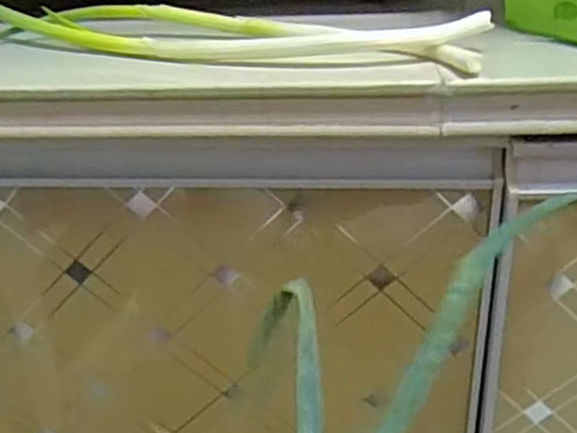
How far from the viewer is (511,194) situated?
437 mm

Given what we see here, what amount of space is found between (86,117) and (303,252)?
0.983 feet

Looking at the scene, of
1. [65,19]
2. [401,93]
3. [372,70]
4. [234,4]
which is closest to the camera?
[401,93]

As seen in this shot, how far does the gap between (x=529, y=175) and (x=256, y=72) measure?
0.18 metres

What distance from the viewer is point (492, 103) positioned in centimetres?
39.9

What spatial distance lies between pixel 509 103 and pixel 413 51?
0.07m

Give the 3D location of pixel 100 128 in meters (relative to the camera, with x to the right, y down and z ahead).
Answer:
(-0.120, -0.056, 0.453)

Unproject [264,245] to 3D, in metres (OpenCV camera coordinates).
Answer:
(-0.024, 0.028, 0.700)

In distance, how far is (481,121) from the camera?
403mm

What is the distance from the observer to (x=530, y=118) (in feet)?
1.31

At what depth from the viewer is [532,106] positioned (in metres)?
0.40

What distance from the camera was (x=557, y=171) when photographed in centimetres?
43.9

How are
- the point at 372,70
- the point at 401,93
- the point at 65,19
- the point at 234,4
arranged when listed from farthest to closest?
the point at 234,4, the point at 65,19, the point at 372,70, the point at 401,93

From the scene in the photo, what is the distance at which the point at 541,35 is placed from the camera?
0.46 meters

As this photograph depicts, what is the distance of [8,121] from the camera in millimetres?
440

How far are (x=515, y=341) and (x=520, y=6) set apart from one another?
0.54 meters

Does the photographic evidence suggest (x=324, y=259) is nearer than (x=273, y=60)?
No

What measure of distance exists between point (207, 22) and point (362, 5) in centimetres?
17.9

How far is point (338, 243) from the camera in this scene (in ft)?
2.29

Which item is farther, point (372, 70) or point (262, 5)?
point (262, 5)

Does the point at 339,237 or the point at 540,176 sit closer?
the point at 540,176

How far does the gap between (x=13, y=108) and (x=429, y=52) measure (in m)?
0.25

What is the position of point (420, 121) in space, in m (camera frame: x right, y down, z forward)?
(0.074, -0.053, 0.405)
